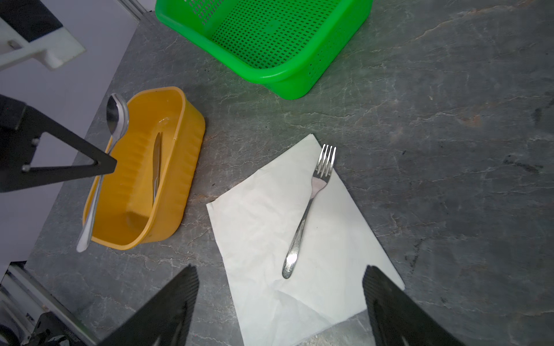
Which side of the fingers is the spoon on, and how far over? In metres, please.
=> 0.175 left
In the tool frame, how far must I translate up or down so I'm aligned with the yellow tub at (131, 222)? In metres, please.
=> 0.158 down
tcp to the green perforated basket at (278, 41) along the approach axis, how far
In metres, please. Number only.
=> 0.353
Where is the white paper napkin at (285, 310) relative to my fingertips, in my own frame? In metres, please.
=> 0.009 right, 0.155 down, 0.070 forward
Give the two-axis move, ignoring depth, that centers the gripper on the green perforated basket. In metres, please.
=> 0.002 right, 0.118 up
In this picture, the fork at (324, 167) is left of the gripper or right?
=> right
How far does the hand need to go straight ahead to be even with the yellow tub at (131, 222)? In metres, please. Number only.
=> 0.214
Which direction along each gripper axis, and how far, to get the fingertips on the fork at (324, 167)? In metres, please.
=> 0.063 right, 0.032 down, 0.171 forward
